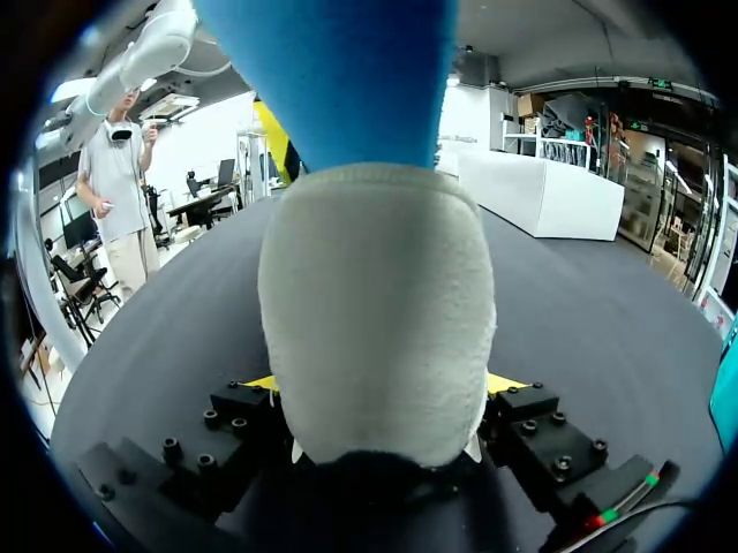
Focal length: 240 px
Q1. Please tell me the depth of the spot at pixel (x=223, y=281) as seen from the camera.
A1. Roughly 24.7 centimeters from the viewpoint.

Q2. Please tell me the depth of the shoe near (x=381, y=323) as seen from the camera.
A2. Roughly 5.3 centimeters from the viewpoint.

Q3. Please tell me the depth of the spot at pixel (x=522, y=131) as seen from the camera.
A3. Roughly 347.5 centimeters from the viewpoint.

